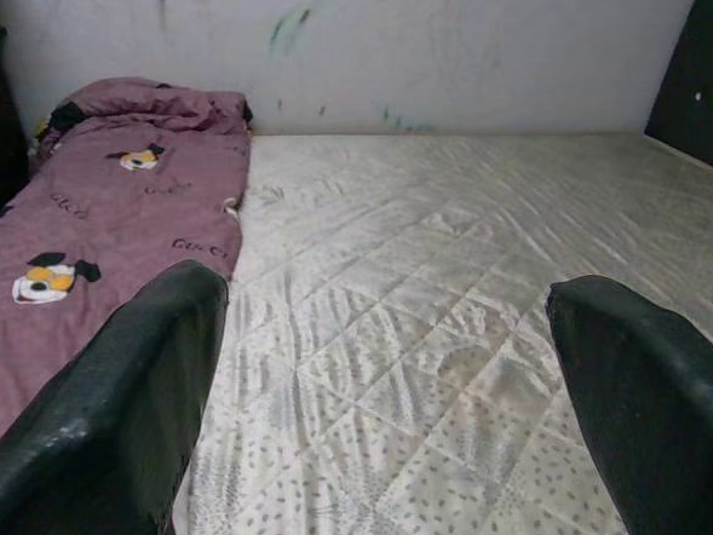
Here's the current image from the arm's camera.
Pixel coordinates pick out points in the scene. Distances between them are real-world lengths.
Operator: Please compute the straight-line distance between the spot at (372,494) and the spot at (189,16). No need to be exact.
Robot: 1187 millimetres
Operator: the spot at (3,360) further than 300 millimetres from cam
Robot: Yes
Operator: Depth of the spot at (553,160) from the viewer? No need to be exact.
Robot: 1335 millimetres
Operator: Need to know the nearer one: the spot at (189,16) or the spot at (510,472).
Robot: The spot at (510,472)
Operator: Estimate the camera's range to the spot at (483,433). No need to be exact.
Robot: 559 millimetres
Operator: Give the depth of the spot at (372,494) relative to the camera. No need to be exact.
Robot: 491 millimetres
